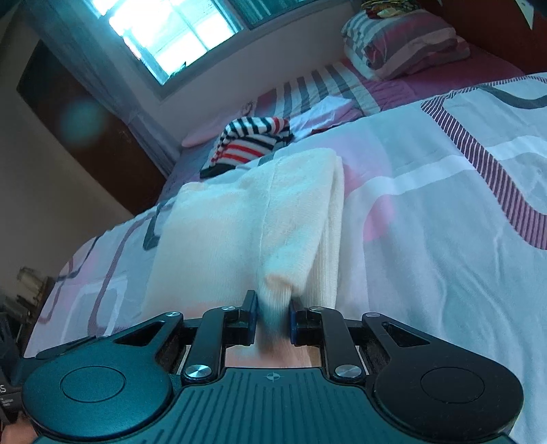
Out of the spot at (x=391, y=262) and the spot at (x=411, y=178), closest to the camera is the spot at (x=391, y=262).
The photo places the spot at (x=424, y=101) at a depth of 250 mm.
Of the two, the spot at (x=119, y=306) and the spot at (x=443, y=110), the one nearest the camera is the spot at (x=443, y=110).
When the spot at (x=96, y=194) and the spot at (x=253, y=54) are compared by distance to the camera, the closer is the spot at (x=253, y=54).
The real-world distance between the spot at (x=96, y=194) and the spot at (x=253, y=54) is approximately 2063 mm.
